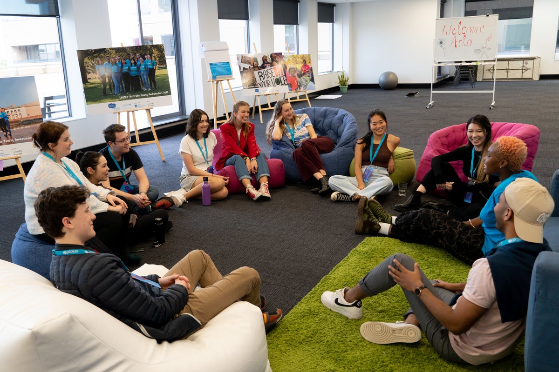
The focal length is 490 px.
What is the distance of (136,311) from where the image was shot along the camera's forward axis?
1810 mm

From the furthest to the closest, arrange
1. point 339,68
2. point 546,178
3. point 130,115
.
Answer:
point 339,68 → point 130,115 → point 546,178

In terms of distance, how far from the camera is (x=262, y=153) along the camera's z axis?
17.1 ft

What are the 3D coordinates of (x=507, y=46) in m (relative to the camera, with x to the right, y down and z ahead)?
(7.83, -4.78, 16.69)

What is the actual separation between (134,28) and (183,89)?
1.56 meters

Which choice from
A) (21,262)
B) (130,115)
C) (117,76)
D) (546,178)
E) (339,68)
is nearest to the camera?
(21,262)

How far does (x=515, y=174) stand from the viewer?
3021 mm

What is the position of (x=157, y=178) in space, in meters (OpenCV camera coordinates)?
(-1.48, -0.09, 5.91)

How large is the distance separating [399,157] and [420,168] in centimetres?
34

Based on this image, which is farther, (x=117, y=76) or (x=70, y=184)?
(x=117, y=76)

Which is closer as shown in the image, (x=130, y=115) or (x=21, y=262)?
(x=21, y=262)

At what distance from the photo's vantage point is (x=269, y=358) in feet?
7.87

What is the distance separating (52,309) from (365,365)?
1.45 metres

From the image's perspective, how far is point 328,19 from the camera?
1477 cm

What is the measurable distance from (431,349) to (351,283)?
793 mm

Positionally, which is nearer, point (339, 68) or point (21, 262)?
point (21, 262)

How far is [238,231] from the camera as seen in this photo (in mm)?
4137

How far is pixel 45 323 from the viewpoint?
1440 millimetres

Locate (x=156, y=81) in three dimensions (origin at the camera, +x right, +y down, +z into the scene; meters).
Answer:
(-1.77, -1.51, 7.02)

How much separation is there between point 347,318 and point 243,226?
5.72ft

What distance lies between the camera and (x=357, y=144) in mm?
4809

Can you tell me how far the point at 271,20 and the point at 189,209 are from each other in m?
7.67

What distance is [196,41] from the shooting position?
8805 millimetres
